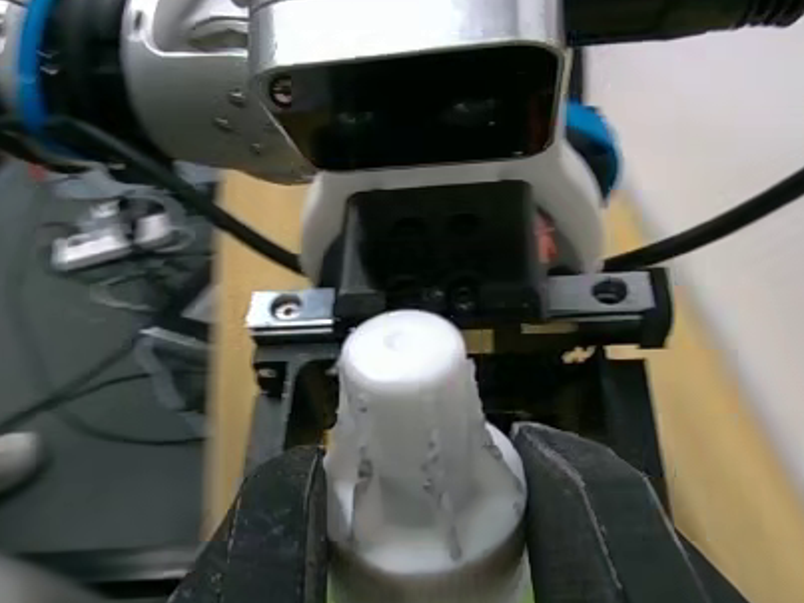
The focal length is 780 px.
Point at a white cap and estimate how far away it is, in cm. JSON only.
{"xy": [427, 570], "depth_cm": 8.7}
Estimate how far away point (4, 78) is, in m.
0.24
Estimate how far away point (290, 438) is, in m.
0.15
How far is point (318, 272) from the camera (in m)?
0.18
